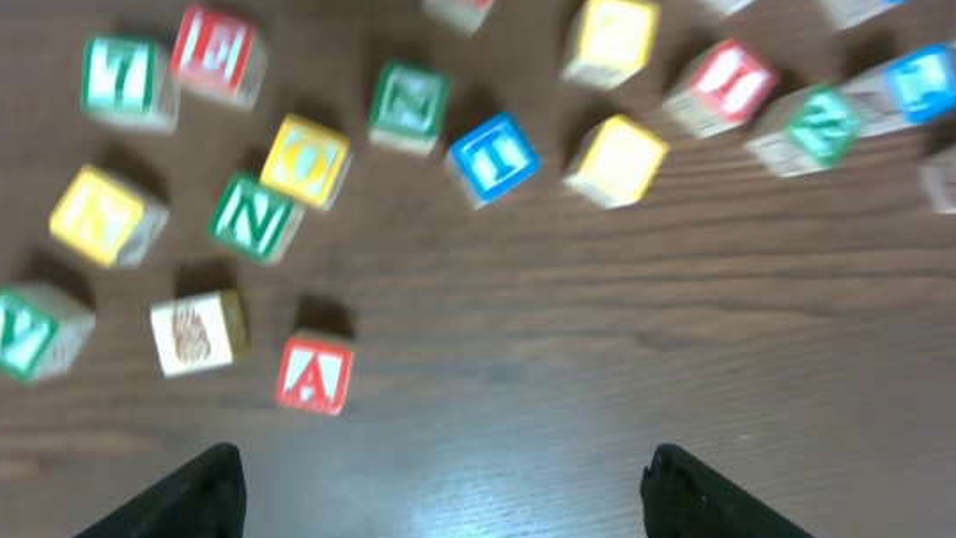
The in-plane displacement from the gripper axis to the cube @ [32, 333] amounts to 17 centimetres to the left and 6 centimetres down.
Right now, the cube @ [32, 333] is 23 centimetres from the gripper tips.
